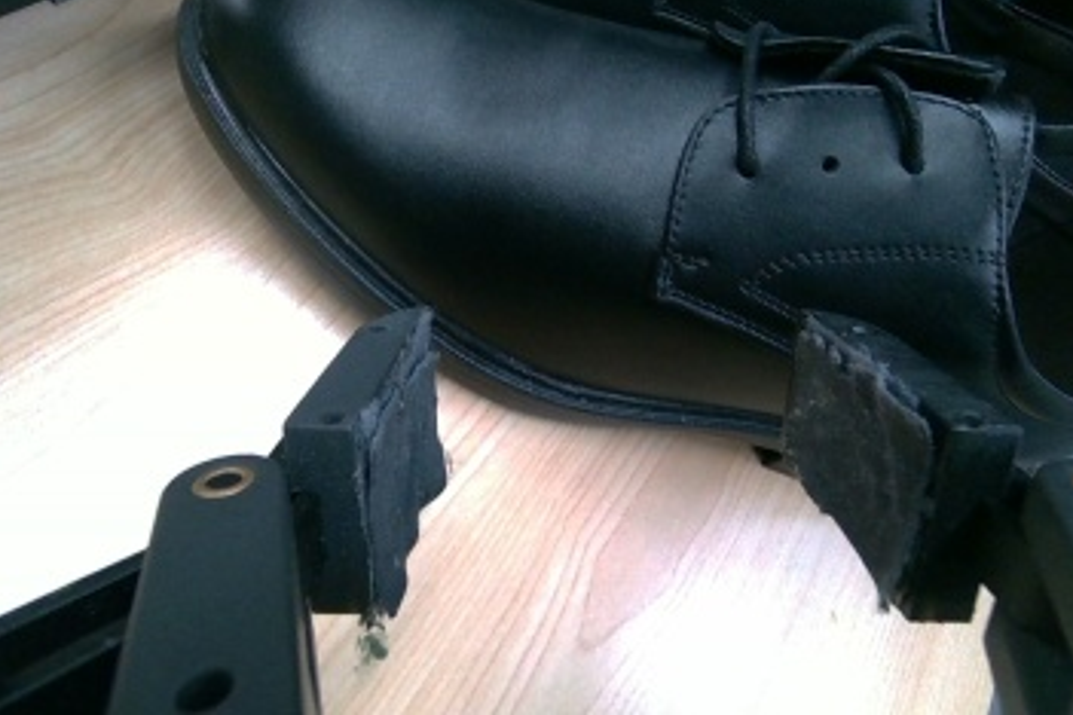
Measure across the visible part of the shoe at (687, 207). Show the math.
True size ≈ 9.9 cm
Edges: (663, 423), (706, 43)
Size in pixels = √((706 − 663)² + (423 − 43)²) = 382 px
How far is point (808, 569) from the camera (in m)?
0.21
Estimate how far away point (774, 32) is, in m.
0.16
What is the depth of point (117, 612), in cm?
6.4
